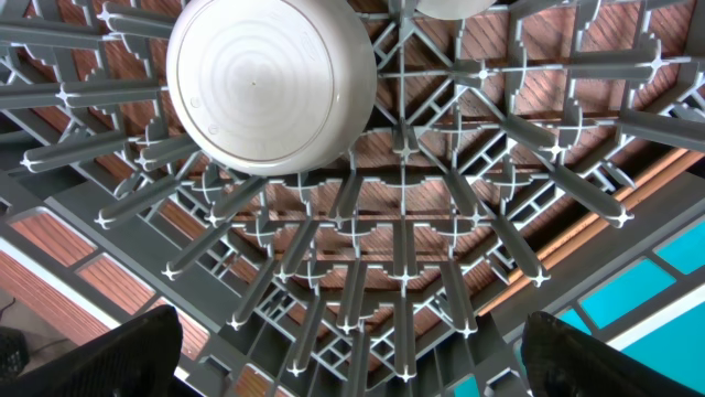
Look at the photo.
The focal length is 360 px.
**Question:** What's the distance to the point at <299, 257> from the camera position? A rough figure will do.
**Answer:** About 248 millimetres

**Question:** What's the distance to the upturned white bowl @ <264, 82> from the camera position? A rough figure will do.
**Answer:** About 177 millimetres

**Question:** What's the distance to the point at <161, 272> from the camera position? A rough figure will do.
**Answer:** About 282 millimetres

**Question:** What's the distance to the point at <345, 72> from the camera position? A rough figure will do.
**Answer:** About 174 millimetres

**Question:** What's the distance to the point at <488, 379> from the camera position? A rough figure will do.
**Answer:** About 244 millimetres

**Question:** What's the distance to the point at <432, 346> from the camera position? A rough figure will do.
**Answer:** About 313 millimetres

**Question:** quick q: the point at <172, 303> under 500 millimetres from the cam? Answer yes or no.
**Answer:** Yes

